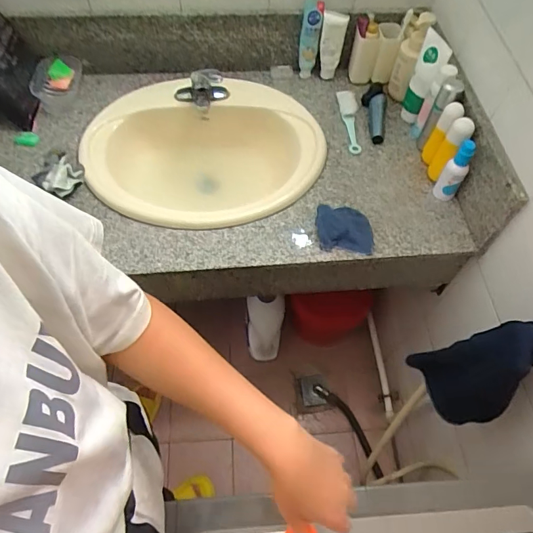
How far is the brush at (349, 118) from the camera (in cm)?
103.6
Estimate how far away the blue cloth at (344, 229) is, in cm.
86.1
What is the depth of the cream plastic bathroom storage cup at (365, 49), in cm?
107.3
